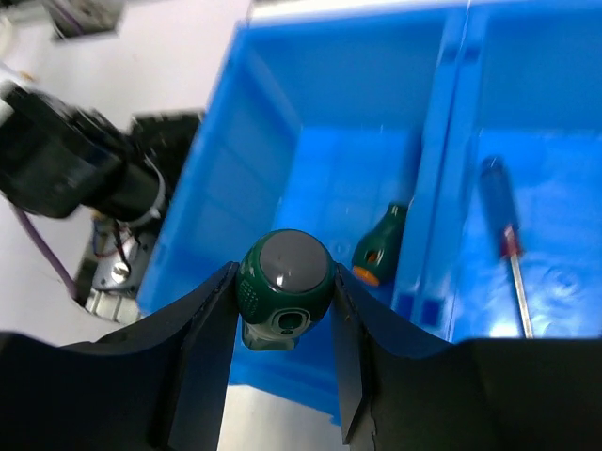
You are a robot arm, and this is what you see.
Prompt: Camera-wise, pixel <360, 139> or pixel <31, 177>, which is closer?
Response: pixel <31, 177>

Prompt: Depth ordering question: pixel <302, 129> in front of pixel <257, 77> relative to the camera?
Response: No.

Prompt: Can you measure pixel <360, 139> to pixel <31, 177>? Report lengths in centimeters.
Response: 24.5

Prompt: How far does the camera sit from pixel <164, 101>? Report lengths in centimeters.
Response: 42.5

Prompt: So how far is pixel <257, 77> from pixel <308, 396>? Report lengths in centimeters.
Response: 21.8

